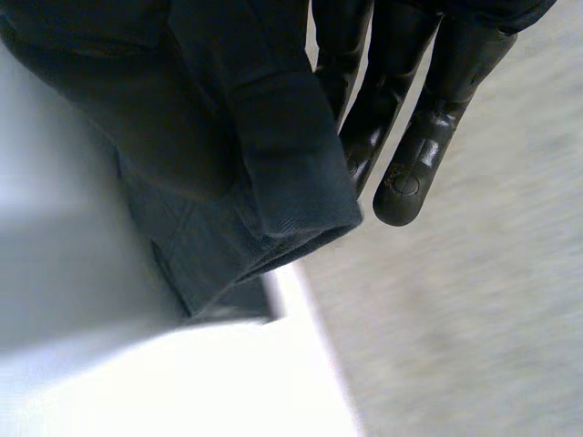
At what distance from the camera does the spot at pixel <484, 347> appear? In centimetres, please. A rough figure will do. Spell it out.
Forty-eight centimetres

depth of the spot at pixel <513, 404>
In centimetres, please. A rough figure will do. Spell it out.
Forty-seven centimetres

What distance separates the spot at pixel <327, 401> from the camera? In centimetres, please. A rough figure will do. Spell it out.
Fifty-one centimetres

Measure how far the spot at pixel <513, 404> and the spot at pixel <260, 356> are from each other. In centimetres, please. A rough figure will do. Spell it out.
Thirty-five centimetres

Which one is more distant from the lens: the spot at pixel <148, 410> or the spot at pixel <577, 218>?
The spot at pixel <577, 218>

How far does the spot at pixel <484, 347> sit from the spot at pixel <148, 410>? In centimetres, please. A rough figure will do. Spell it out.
Forty-four centimetres

